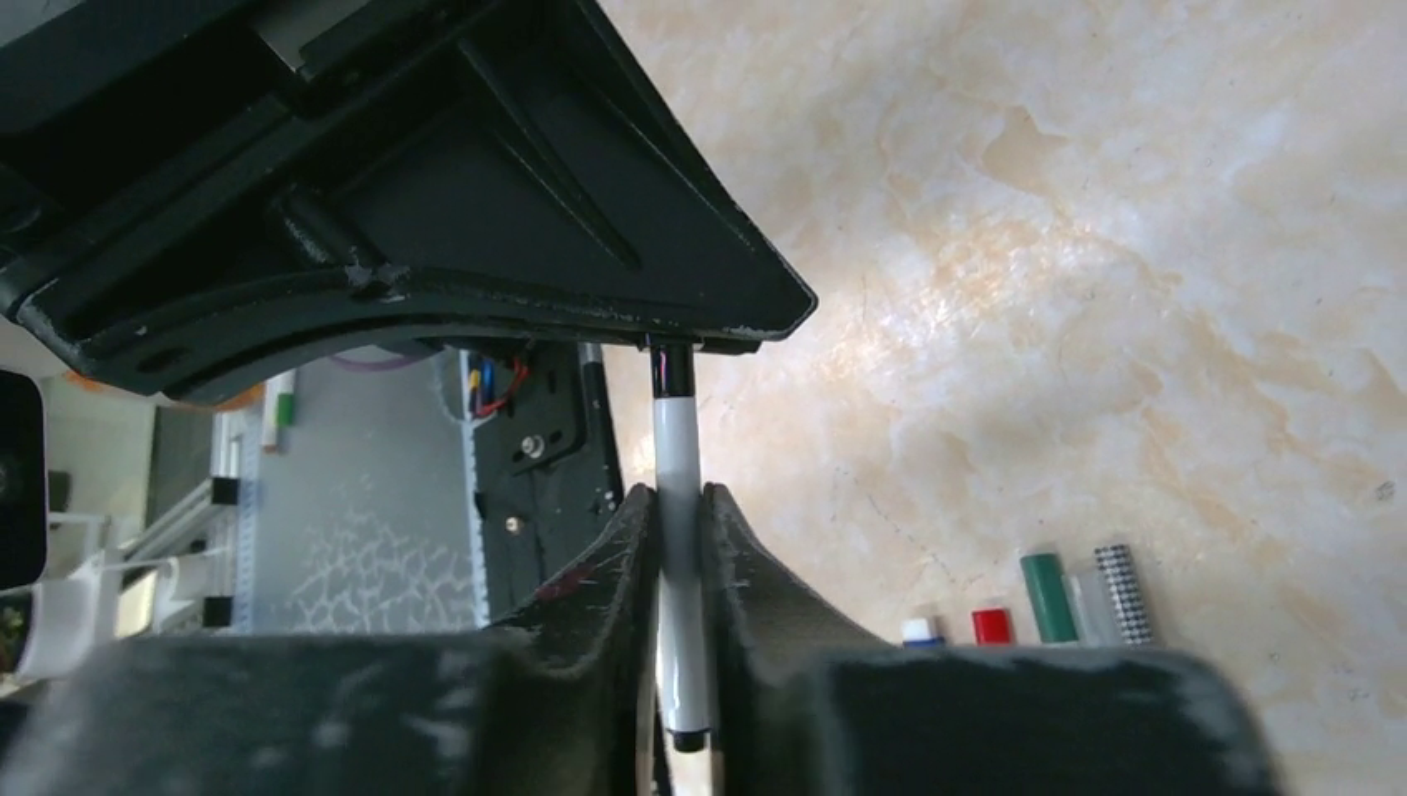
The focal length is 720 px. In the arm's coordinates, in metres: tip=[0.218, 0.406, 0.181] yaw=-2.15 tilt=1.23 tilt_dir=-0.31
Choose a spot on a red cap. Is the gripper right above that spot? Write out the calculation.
Red cap: pixel (989, 621)
Where the gripper would land: (951, 548)
Error right in the image ≈ 0.014 m
Error up in the image ≈ -0.027 m
Image right, in the arm's axes = (cos(yaw), sin(yaw)) = (cos(-2.15), sin(-2.15)) = (-0.547, -0.837)
Image up, in the arm's axes = (-sin(yaw), cos(yaw)) = (0.837, -0.547)
Move = error right × image right + error up × image up = 0.014 × (-0.547, -0.837) + (-0.027) × (0.837, -0.547) = (-0.030, 0.003) m
Goal = tip + move = (0.218, 0.406) + (-0.030, 0.003) = (0.188, 0.409) m
Length of the move = √((-0.030)² + 0.003²) = 0.030 m
Lined up (within 0.02 m)? 0.030 ≥ 0.02, so no
